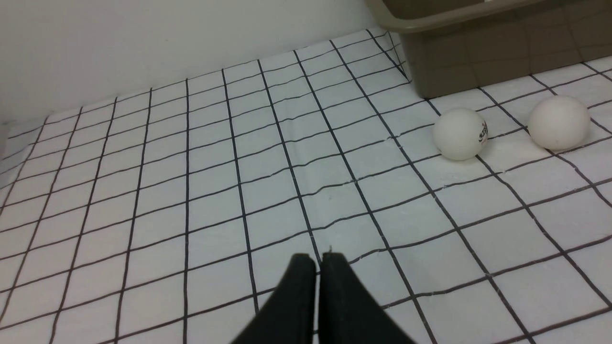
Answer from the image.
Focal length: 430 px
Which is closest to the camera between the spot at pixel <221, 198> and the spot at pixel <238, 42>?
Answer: I'd say the spot at pixel <221, 198>.
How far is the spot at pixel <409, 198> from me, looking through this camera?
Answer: Close to 32 centimeters.
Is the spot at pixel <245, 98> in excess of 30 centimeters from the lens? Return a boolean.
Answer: True
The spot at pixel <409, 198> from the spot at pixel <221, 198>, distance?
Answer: Just about 15 centimeters.
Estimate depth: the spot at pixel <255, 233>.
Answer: Estimated at 32 centimeters.
